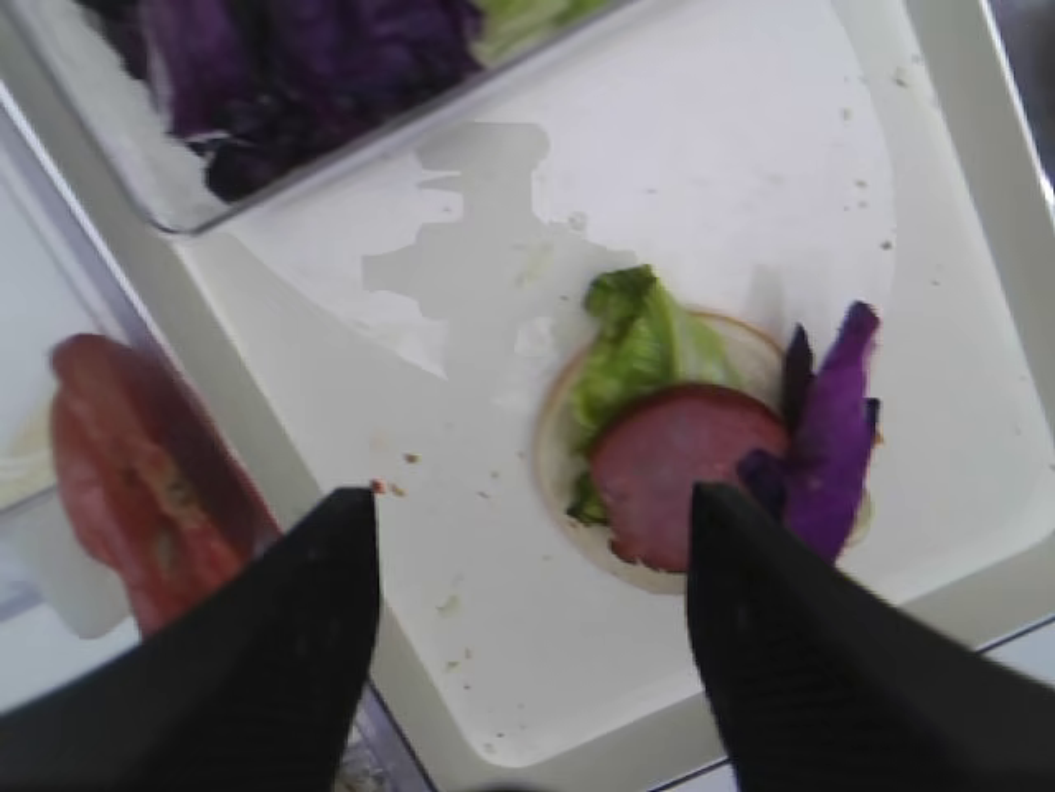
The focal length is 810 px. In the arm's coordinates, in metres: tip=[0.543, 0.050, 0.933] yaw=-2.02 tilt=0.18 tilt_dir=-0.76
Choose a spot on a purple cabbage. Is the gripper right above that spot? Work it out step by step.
Purple cabbage: pixel (811, 487)
Going straight down, the gripper lands at: (503, 355)
Error right in the image ≈ 0.084 m
Error up in the image ≈ -0.029 m
Image right, in the arm's axes = (cos(yaw), sin(yaw)) = (cos(-2.02), sin(-2.02)) = (-0.434, -0.901)
Image up, in the arm's axes = (-sin(yaw), cos(yaw)) = (0.901, -0.434)
Move = error right * image right + error up * image up = 0.084 * (-0.434, -0.901) + (-0.029) * (0.901, -0.434) = (-0.063, -0.063) m
Target = tip + move = (0.543, 0.050) + (-0.063, -0.063) = (0.480, -0.013) m
Length of the move = sqrt((-0.063)^2 + (-0.063)^2) = 0.089 m
Lined up (within 0.02 m)? 0.089 >= 0.02, so no
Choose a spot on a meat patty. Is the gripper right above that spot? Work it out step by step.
Meat patty: pixel (686, 436)
Going straight down, the gripper lands at: (503, 355)
Error right in the image ≈ 0.051 m
Error up in the image ≈ -0.016 m
Image right, in the arm's axes = (cos(yaw), sin(yaw)) = (cos(-2.02), sin(-2.02)) = (-0.434, -0.901)
Image up, in the arm's axes = (-sin(yaw), cos(yaw)) = (0.901, -0.434)
Move = error right * image right + error up * image up = 0.051 * (-0.434, -0.901) + (-0.016) * (0.901, -0.434) = (-0.037, -0.039) m
Target = tip + move = (0.543, 0.050) + (-0.037, -0.039) = (0.506, 0.011) m
Length of the move = sqrt((-0.037)^2 + (-0.039)^2) = 0.054 m
Lined up (within 0.02 m)? 0.054 >= 0.02, so no
